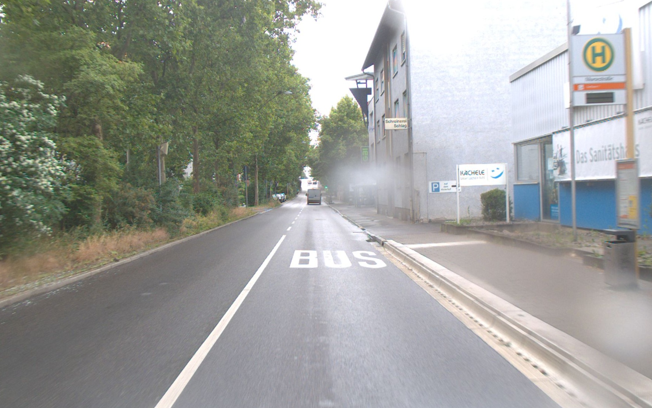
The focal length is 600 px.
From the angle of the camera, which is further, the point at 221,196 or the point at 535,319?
the point at 221,196

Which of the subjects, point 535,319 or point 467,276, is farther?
point 467,276

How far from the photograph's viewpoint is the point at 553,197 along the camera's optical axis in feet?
68.8

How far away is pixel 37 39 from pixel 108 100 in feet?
7.22

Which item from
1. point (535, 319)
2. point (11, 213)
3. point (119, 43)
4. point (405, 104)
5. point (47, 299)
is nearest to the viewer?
point (535, 319)

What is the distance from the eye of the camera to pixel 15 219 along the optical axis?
10090mm

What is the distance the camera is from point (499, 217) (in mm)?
21798

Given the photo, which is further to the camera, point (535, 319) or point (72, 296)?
point (72, 296)

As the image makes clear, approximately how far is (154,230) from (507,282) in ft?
41.6

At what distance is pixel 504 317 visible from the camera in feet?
22.8

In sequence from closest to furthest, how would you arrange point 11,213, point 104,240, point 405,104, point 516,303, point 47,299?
point 516,303 → point 47,299 → point 11,213 → point 104,240 → point 405,104

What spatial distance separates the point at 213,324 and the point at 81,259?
653cm

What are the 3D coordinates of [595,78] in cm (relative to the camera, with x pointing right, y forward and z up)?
(360, 801, 160)

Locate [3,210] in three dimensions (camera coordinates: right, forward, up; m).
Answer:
(-5.66, 10.63, -0.11)

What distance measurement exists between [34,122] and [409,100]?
19649 millimetres

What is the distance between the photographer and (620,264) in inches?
310

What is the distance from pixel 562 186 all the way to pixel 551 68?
4.30m

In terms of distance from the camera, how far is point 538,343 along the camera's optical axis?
5976mm

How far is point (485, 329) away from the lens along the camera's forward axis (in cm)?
703

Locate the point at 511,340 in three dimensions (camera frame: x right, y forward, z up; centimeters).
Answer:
(198, 642, -139)

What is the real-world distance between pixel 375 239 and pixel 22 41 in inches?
460

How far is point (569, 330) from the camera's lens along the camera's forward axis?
235 inches

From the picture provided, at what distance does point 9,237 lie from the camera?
10.3 meters
